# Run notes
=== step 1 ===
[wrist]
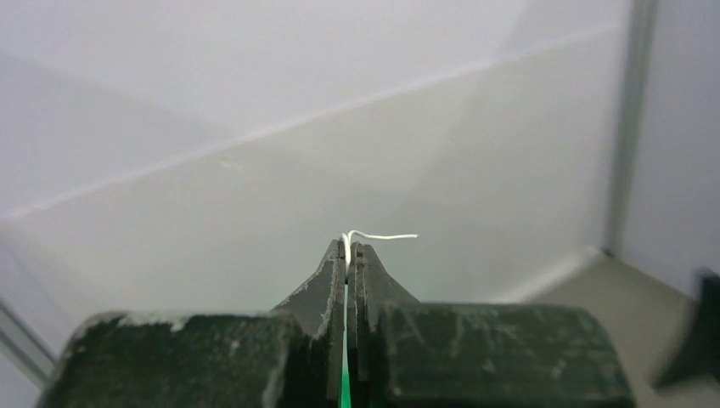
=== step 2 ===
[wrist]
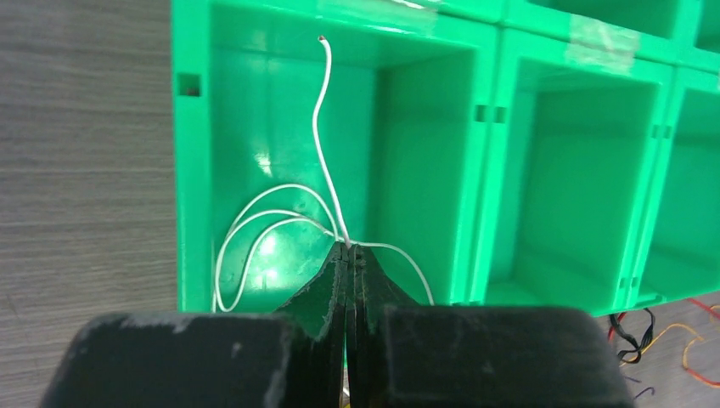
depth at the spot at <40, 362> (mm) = 180
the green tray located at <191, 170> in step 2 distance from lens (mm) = 116
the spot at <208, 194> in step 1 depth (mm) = 560
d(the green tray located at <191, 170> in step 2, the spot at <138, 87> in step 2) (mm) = 85
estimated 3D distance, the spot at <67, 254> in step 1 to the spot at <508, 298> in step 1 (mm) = 896
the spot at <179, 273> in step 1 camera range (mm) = 585
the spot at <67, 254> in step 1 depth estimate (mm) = 514
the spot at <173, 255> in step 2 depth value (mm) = 192
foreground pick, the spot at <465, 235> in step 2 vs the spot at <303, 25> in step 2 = spot at <303, 25> in step 2
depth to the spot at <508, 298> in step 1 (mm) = 915
